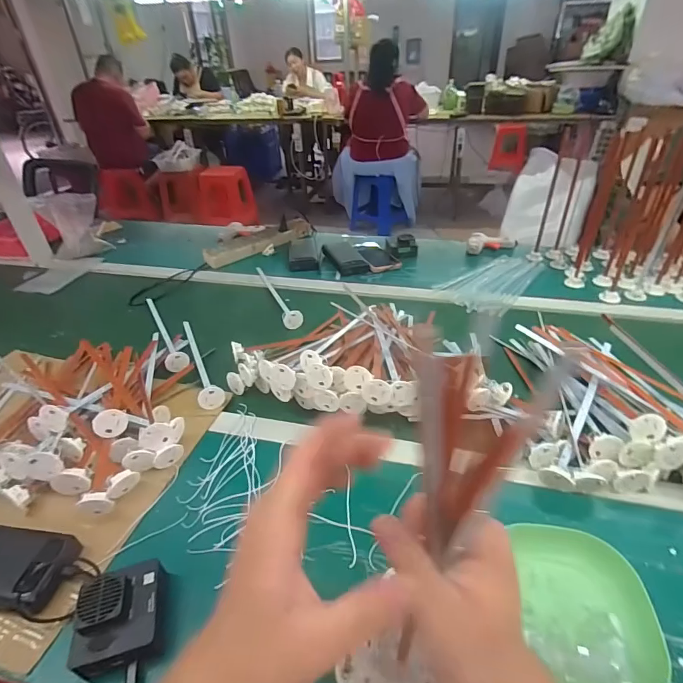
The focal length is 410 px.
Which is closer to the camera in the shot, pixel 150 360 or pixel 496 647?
pixel 496 647

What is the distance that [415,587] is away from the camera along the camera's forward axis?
0.689ft

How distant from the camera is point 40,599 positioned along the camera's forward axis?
1.351 feet

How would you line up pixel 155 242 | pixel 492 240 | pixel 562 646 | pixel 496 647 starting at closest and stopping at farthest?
pixel 496 647 < pixel 562 646 < pixel 492 240 < pixel 155 242

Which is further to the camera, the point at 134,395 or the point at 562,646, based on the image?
the point at 134,395

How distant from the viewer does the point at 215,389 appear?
0.623 meters

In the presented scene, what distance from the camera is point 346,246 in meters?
1.059

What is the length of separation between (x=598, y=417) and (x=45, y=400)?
31.68 inches

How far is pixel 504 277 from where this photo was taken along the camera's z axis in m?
0.931

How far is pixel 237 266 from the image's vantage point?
1.089 m

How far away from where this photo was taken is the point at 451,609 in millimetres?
209

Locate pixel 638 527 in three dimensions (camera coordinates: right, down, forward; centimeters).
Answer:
(34.6, 21.7, 47.3)

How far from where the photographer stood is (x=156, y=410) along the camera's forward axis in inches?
22.80

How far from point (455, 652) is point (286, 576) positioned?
95mm

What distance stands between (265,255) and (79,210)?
0.577 metres

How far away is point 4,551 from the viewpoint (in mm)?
411

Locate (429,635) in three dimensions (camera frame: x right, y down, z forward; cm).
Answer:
(4.4, 14.7, 20.4)

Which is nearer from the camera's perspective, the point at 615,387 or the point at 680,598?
the point at 680,598

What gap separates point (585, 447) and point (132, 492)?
1.888ft

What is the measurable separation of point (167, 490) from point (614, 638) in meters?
0.498

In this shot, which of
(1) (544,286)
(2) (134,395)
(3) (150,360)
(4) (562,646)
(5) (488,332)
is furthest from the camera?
(1) (544,286)

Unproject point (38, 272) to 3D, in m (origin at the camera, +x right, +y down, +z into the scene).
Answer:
(-0.829, -0.190, 1.113)
